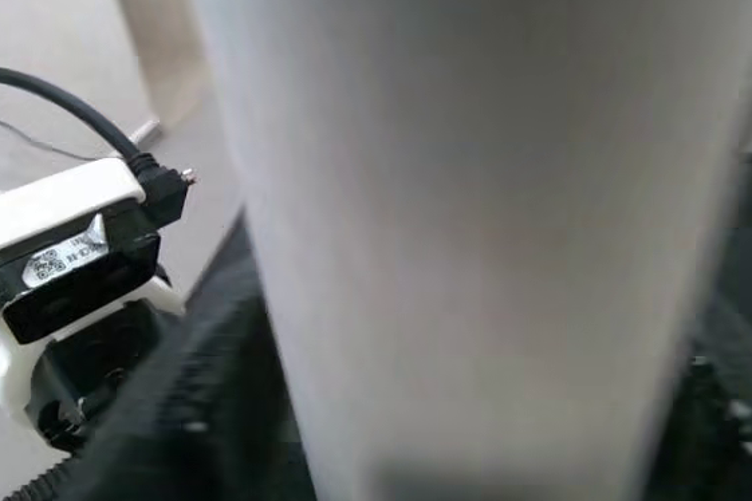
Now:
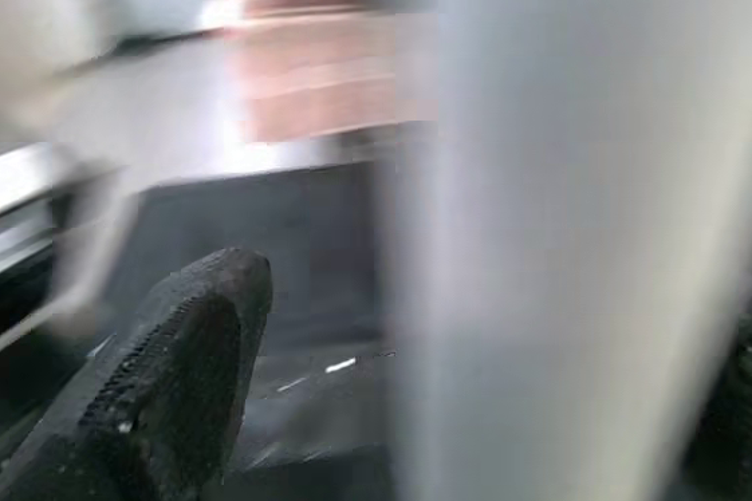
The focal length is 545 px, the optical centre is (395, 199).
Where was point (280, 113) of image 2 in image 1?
hidden
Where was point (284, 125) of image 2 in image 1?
hidden
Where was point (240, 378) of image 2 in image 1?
on the gripper
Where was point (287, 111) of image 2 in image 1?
hidden
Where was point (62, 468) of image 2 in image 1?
on the gripper
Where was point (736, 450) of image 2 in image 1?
on the gripper
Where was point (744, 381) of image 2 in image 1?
on the gripper
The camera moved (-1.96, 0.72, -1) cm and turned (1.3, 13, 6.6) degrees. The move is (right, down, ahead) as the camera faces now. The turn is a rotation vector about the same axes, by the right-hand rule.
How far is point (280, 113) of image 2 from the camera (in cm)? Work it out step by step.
Match in image 1: hidden, so can't triangulate
Depth by eye ~ 100.3 cm
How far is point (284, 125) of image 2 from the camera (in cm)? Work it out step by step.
Match in image 1: hidden, so can't triangulate
Depth by eye ~ 101.5 cm
